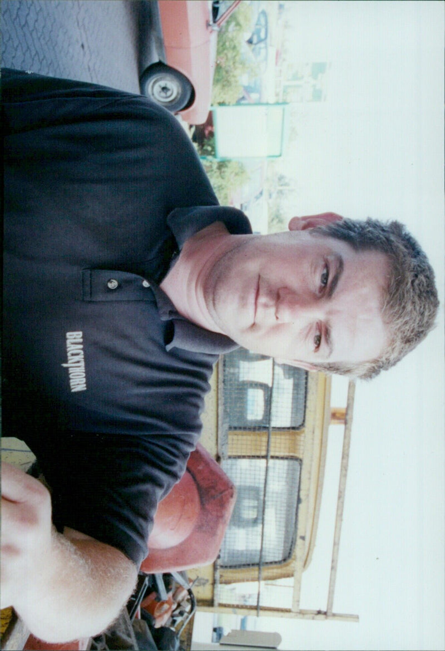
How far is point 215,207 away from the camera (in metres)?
1.44

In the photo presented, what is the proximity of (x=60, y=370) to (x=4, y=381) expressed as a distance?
0.14m

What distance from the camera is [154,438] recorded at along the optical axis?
1343 millimetres

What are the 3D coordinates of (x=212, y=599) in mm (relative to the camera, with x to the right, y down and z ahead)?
(-61, 1720, 2729)

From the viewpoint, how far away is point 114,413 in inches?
51.0

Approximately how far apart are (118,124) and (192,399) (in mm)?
901

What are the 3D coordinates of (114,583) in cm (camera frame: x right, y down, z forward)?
(-23, 55, 93)

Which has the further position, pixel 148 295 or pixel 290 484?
pixel 290 484

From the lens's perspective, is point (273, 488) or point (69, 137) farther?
point (273, 488)

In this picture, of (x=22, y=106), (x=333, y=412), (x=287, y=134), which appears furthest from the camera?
(x=287, y=134)

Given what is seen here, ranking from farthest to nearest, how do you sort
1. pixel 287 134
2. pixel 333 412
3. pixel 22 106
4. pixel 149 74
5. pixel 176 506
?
pixel 287 134
pixel 149 74
pixel 333 412
pixel 176 506
pixel 22 106

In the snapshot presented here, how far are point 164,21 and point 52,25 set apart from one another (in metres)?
0.96

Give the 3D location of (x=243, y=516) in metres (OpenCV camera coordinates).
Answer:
(0.14, 1.24, 2.82)

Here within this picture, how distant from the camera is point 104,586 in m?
0.89

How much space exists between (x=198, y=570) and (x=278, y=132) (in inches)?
167

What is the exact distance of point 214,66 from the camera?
3.96m

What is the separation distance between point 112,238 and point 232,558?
2370 millimetres

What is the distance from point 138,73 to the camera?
12.6 feet

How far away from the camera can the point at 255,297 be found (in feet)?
4.38

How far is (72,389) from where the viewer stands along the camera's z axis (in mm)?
1237

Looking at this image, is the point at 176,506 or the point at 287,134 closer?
the point at 176,506

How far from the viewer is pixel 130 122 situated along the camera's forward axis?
1.35 metres

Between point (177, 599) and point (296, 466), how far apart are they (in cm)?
106
